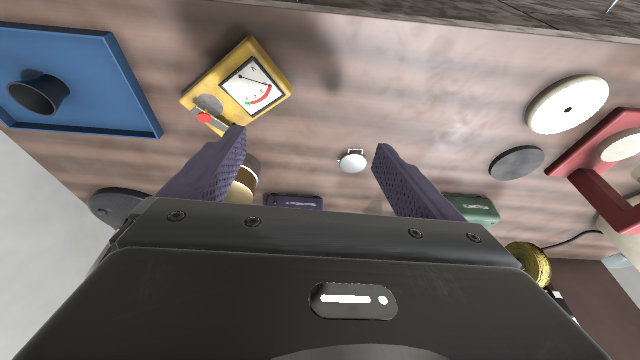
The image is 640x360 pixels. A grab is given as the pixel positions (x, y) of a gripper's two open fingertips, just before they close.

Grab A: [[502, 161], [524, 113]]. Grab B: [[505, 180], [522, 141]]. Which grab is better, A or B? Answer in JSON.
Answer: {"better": "B", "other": "finger_hits_object"}

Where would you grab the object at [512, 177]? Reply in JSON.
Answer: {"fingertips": [[483, 176], [548, 145]]}

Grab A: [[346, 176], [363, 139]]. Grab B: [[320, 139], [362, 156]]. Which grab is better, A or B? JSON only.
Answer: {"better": "A", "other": "finger_hits_object"}

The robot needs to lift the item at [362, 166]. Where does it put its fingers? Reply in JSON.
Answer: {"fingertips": [[329, 162], [373, 156]]}

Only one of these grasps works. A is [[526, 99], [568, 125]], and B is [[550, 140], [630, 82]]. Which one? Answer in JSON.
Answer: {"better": "A", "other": "slips"}

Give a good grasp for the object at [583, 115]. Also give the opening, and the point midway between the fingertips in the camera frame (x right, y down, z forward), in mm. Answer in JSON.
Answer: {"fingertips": [[522, 130], [607, 71]], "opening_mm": 90, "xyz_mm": [297, -94, 290]}

